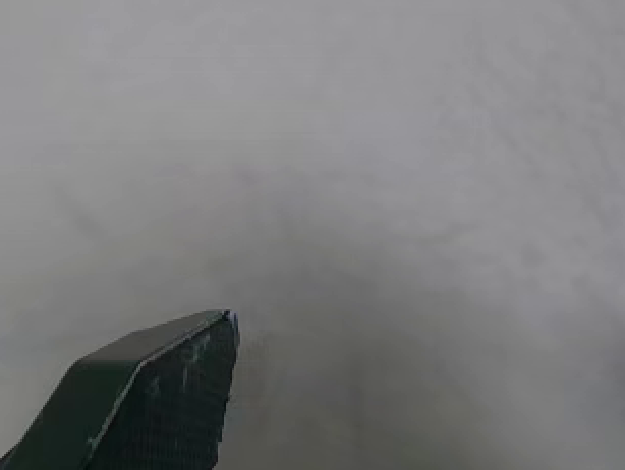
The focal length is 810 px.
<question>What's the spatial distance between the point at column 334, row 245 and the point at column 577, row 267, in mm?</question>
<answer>45 millimeters</answer>
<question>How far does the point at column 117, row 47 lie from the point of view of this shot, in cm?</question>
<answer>17.8 centimeters</answer>
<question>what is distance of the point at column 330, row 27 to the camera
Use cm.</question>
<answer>19.0 centimeters</answer>
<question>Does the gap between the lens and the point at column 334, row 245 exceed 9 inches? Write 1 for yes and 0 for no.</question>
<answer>0</answer>
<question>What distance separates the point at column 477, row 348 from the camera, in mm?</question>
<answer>130 millimeters</answer>
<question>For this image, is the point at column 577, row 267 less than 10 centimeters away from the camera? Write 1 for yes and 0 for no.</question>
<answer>0</answer>
